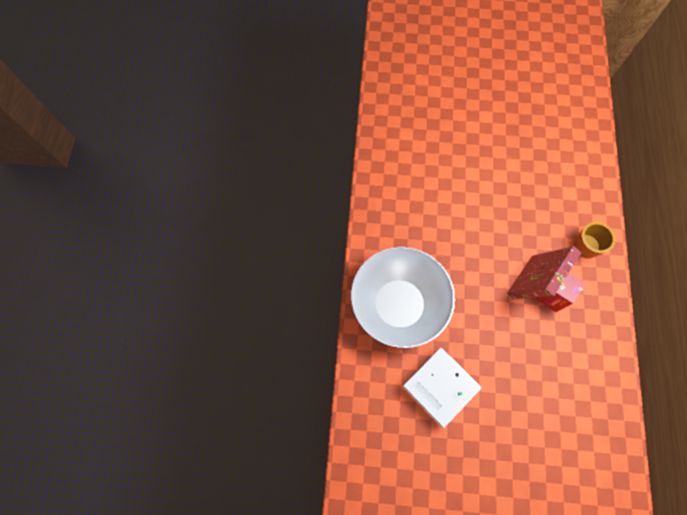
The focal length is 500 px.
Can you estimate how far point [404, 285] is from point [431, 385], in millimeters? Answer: Around 181 mm
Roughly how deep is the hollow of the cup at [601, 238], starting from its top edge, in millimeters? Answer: Around 42 mm
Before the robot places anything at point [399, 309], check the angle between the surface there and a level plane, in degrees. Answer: Around 0°
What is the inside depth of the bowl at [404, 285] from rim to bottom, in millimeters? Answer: Around 56 mm
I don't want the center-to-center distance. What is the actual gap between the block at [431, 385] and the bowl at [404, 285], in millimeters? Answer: Around 28 mm
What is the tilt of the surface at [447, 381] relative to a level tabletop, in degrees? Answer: Around 0°
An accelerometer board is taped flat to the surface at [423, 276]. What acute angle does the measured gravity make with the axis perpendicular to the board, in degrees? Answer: Around 44°
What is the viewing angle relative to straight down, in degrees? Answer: Around 19°
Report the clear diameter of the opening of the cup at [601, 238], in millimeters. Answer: Around 49 mm
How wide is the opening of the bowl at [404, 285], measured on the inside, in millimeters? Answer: Around 168 mm
